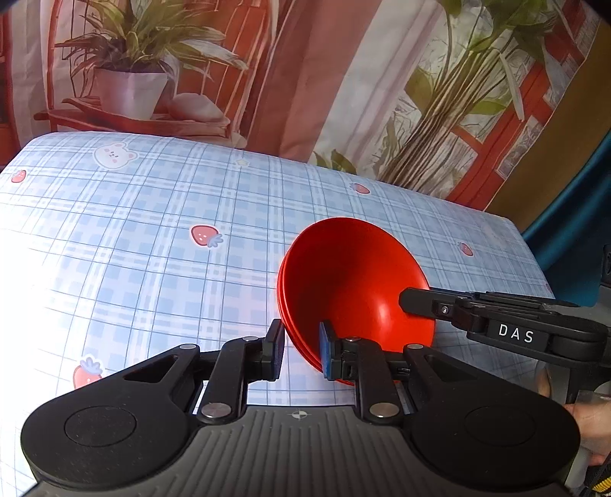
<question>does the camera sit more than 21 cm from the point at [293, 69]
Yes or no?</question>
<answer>Yes.</answer>
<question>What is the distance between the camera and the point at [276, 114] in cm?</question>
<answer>I'd estimate 43.7 cm.</answer>
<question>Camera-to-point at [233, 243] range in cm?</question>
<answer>25.1 cm, roughly.</answer>
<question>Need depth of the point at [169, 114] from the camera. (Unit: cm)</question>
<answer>About 38.8 cm.</answer>
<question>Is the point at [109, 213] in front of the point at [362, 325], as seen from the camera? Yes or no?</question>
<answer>No.</answer>
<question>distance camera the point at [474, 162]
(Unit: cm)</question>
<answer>Depth: 46.1 cm.</answer>
